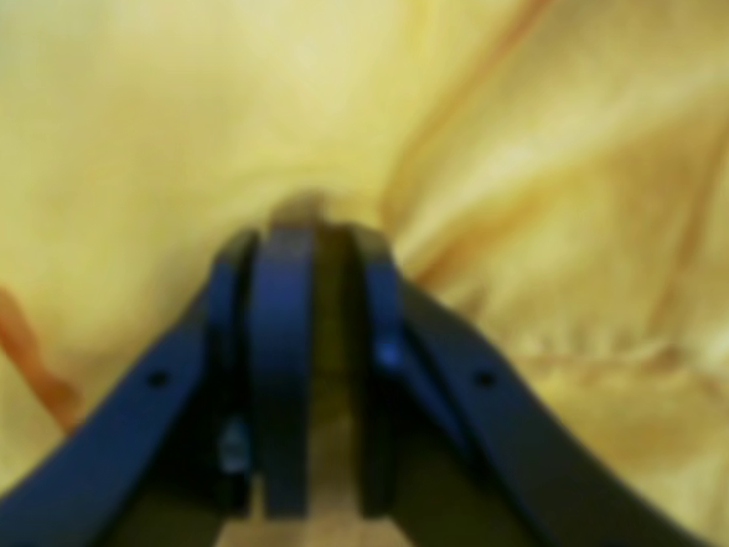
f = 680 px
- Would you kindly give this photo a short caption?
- Dark gripper over creased yellow cloth
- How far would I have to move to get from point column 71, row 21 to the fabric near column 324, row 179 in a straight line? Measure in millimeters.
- ~59 mm
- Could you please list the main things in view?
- Gripper fingers, yellow fabric
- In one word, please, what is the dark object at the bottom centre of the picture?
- Gripper
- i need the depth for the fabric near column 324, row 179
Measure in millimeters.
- ~127 mm
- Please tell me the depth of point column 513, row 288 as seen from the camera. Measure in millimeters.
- ~120 mm
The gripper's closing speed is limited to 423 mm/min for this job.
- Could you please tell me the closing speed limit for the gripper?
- 423 mm/min
